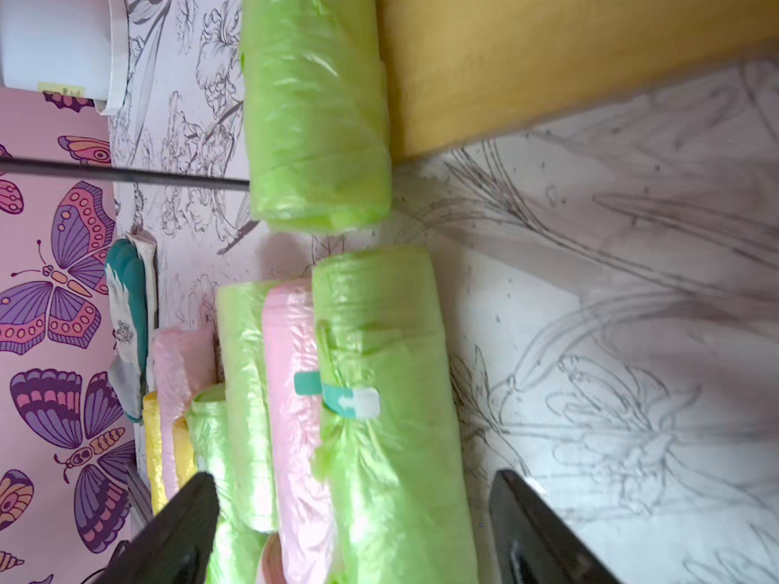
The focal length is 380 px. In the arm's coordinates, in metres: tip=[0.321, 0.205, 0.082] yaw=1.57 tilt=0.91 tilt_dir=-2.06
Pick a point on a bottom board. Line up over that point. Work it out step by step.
Bottom board: pixel (582, 24)
Where the gripper would land: (502, 410)
Offset right in the picture ≈ 0.026 m
Offset up in the picture ≈ 0.117 m
Picture right, in the arm's axes = (cos(yaw), sin(yaw)) = (cos(1.57), sin(1.57)) = (0.001, 1.000)
Picture up, in the arm's axes = (-sin(yaw), cos(yaw)) = (-1.000, 0.001)
Move = offset right · picture right + offset up · picture up = 0.026 · (0.001, 1.000) + 0.117 · (-1.000, 0.001) = (-0.117, 0.026) m
Target = tip + move = (0.321, 0.205) + (-0.117, 0.026) = (0.204, 0.231) m
Length of the move = √((-0.117)² + 0.026²) = 0.120 m
Lined up before moving (within 0.02 m)? 0.120 ≥ 0.02, so no
